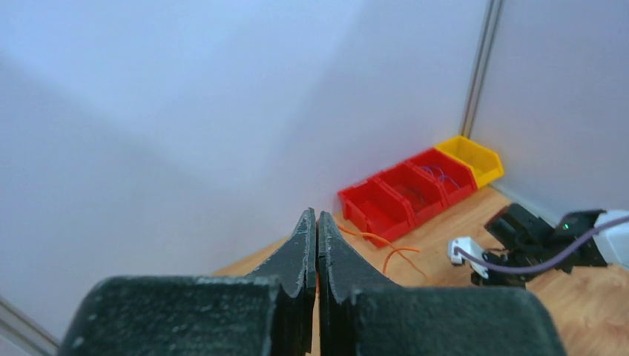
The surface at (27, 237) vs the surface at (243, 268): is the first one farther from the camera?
Nope
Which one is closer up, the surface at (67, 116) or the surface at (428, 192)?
The surface at (67, 116), I think.
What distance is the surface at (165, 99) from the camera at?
That's 53.5 centimeters.
